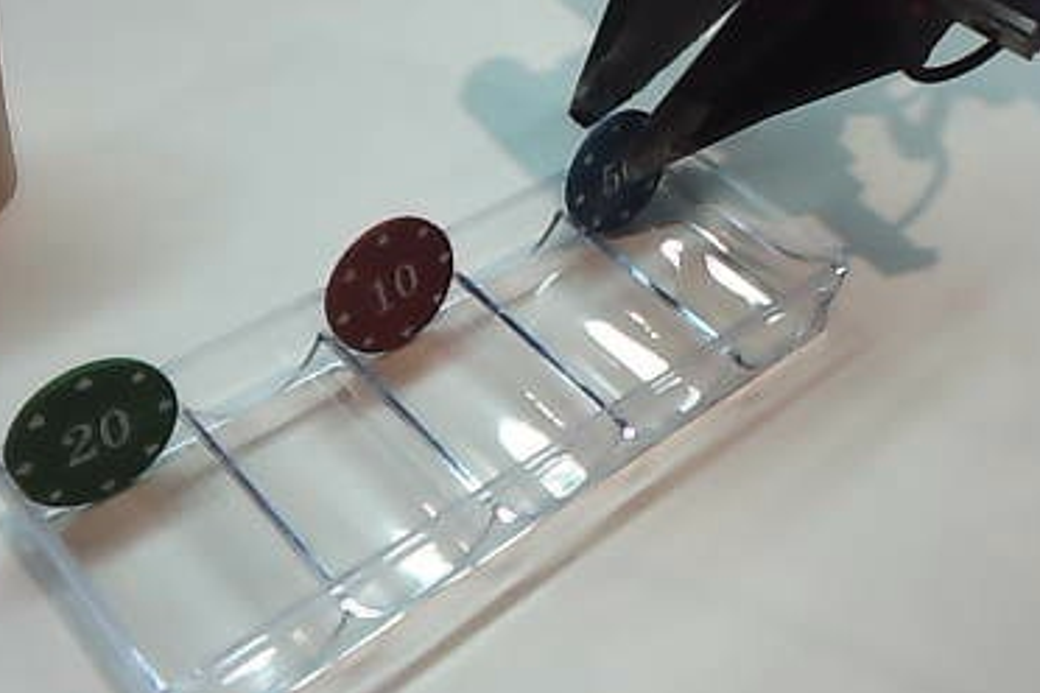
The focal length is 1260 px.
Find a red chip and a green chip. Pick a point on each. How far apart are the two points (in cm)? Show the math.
Red chip: at (390, 280), depth ≈ 31.5 cm
Green chip: at (85, 437), depth ≈ 27.3 cm
Gap across the image ≈ 6.8 cm
Depth gap = 31.5 − 27.3 = 4.2 cm
Total distance = √(gap across the image² + depth gap²) = √(6.8² + 4.2²) = 8.0 cm
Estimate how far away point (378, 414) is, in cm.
31.7
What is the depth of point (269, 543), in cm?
28.8
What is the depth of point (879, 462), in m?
0.327
